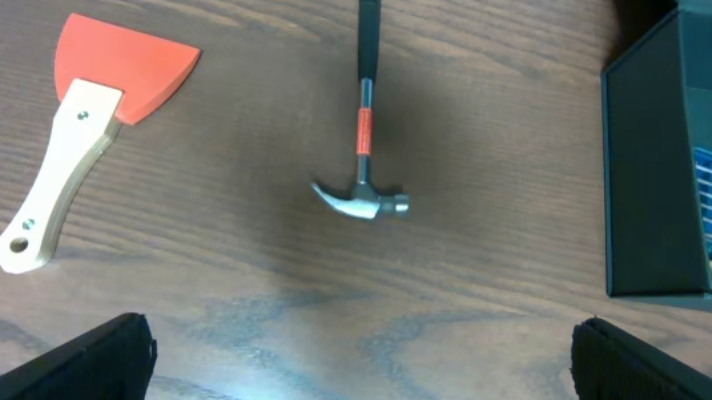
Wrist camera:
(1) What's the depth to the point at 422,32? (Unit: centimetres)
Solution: It's roughly 33.7 cm from the lens.
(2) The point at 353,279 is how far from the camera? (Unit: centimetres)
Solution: It's 28.7 cm away.
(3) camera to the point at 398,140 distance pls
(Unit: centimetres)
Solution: Somewhere near 31.4 cm.
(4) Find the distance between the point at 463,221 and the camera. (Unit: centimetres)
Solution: I'd estimate 30.2 cm.
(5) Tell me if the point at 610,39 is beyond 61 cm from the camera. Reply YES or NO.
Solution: NO
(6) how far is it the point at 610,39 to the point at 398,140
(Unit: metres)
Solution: Looks like 0.204 m.
